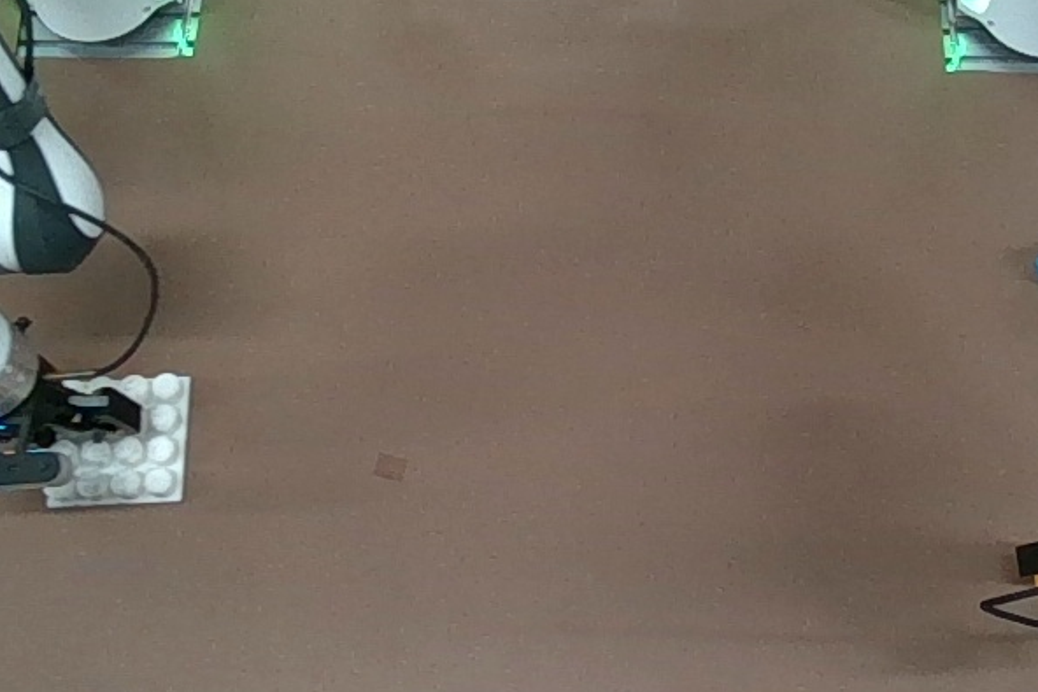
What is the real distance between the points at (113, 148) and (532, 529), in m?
0.619
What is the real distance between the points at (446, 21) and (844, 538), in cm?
70.6
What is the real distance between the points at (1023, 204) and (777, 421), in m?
0.364
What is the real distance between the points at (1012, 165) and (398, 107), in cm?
66.1
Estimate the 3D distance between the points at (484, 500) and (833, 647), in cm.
35.4
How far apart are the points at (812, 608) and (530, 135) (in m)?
0.577
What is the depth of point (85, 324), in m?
1.164
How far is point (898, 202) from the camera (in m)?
1.205
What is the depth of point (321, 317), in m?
1.163
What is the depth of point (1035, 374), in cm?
113.8
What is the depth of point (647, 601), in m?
1.070
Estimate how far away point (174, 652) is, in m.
1.051
